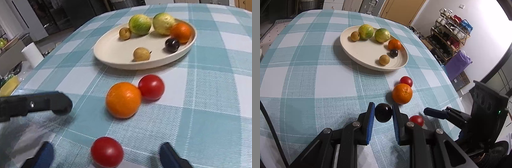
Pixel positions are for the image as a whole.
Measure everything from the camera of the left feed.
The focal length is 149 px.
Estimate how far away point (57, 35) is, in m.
2.425
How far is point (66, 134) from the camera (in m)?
0.193
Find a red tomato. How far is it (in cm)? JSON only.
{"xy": [150, 87], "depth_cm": 15.9}
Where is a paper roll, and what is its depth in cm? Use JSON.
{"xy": [32, 54], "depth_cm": 60.0}
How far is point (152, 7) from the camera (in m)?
0.439
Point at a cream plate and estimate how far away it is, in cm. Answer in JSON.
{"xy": [118, 52], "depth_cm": 27.6}
